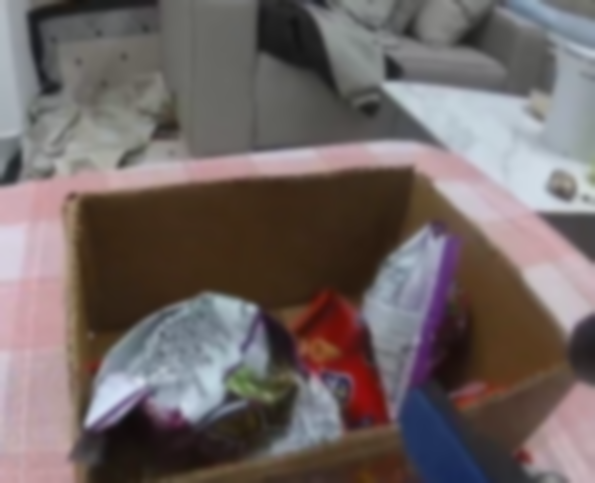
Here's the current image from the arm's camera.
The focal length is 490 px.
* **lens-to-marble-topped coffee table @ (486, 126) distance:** 1.21 m
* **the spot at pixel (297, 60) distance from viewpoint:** 1.66 m
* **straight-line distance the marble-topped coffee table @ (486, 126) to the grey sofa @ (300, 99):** 0.79 m
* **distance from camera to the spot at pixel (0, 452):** 0.24 m
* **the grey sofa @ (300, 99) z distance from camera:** 1.79 m
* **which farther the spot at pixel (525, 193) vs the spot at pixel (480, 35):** The spot at pixel (480, 35)
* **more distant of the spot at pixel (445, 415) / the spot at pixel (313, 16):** The spot at pixel (313, 16)
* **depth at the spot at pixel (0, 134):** 1.67 m
